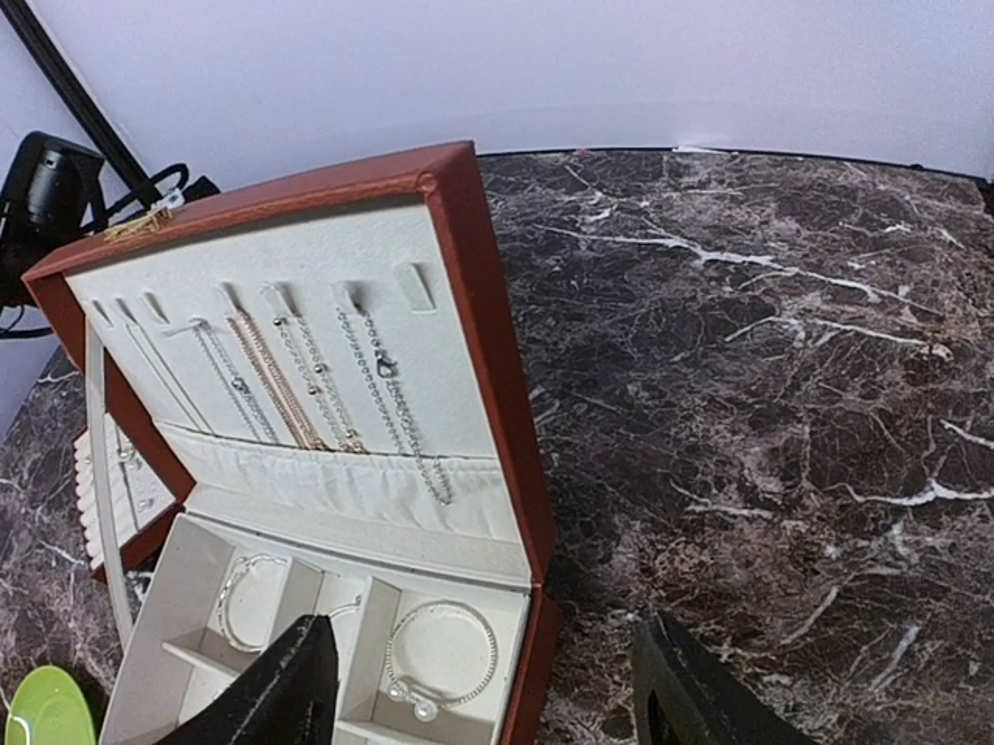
measured fingertip distance to the lid @ x=370, y=256 = 10.8cm
the jewelry @ x=406, y=689 side relative to gripper (left/right) = left
the jewelry @ x=406, y=689 vertical misalignment, end effector frame = down: 16.7cm
the jewelry @ x=406, y=689 approach-axis distance ahead of gripper = 8.6cm
